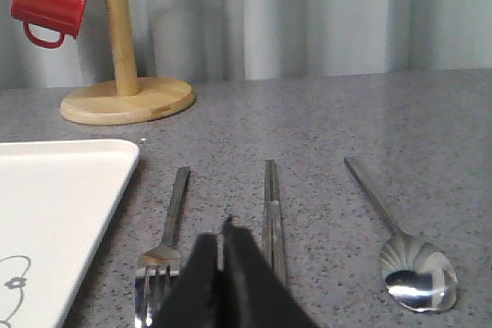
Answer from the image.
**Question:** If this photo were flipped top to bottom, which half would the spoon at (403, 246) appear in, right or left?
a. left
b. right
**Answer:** b

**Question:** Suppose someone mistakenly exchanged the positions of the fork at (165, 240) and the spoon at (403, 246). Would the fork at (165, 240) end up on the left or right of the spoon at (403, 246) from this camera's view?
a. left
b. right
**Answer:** b

